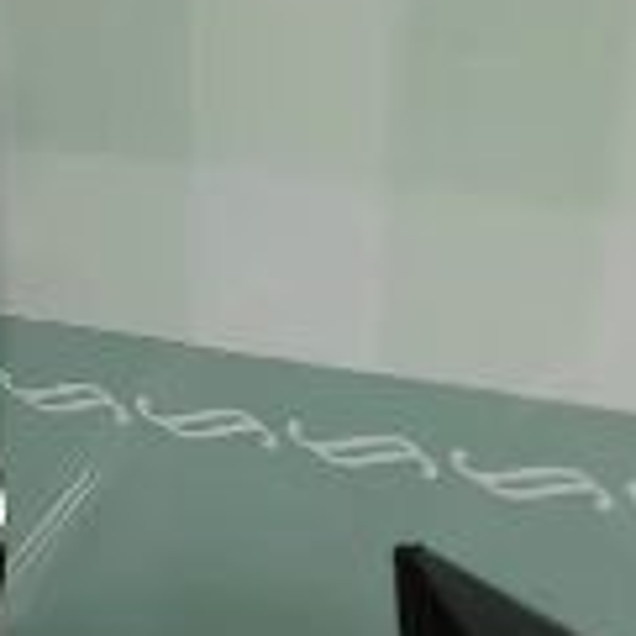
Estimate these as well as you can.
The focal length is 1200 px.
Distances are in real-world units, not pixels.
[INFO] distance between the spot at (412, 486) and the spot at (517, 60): 9.6 centimetres
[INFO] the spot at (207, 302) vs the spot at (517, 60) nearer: the spot at (517, 60)
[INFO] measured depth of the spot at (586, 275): 23.7 centimetres
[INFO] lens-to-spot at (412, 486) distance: 26.8 centimetres
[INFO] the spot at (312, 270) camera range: 25.2 centimetres
